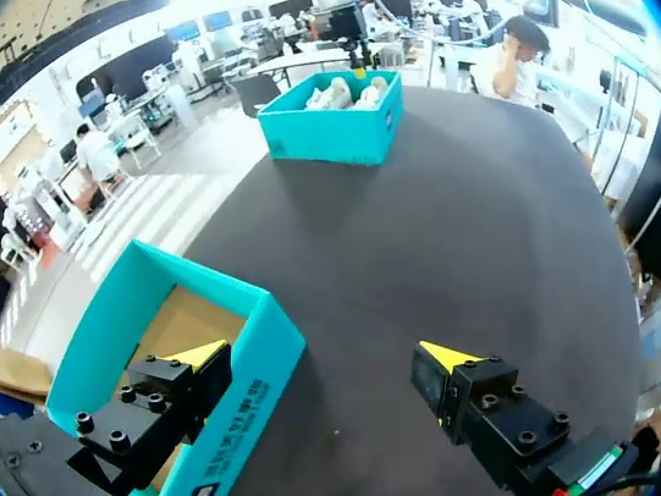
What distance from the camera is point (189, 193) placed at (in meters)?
2.124

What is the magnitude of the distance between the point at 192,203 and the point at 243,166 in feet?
1.896

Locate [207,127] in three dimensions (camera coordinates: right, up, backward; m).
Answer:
(-1.835, 1.806, -3.253)

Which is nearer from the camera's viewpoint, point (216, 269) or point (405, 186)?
point (216, 269)

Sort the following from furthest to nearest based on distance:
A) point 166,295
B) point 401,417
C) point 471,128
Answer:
point 471,128 > point 166,295 > point 401,417

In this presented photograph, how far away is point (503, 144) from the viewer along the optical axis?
1.846 feet

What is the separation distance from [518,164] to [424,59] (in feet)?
9.101

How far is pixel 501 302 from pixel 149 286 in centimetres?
58.3

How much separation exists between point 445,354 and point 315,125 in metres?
0.546

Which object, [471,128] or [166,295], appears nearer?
[166,295]

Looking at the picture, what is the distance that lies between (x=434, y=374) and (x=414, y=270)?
0.313 m

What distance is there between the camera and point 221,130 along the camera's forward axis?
300.1 cm

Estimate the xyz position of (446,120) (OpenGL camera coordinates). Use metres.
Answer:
(0.361, 0.394, -0.672)

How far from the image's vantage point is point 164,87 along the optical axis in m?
3.967

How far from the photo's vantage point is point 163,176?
8.332 ft

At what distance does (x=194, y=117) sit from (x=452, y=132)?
4694 millimetres

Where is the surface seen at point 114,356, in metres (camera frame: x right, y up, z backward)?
(-0.380, -0.192, -0.306)

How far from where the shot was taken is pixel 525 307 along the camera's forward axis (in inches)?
12.04

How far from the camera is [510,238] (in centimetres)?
38.5

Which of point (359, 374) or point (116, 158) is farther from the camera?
point (116, 158)

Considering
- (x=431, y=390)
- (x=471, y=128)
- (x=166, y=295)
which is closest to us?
(x=431, y=390)

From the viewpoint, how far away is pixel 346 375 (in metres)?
0.305

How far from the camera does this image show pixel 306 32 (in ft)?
13.723
